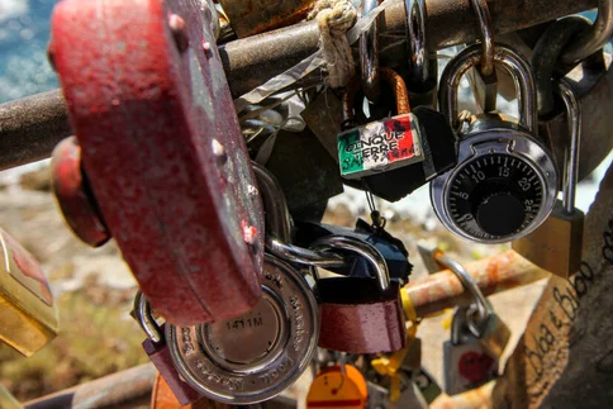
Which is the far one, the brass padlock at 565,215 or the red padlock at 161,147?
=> The brass padlock.
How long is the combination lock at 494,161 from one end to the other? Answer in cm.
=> ~7.8 cm.
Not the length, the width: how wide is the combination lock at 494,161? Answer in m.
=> ~0.047 m.
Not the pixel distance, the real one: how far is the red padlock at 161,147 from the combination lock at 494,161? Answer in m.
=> ~0.161 m.
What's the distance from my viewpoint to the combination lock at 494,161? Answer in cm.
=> ~36.1 cm.
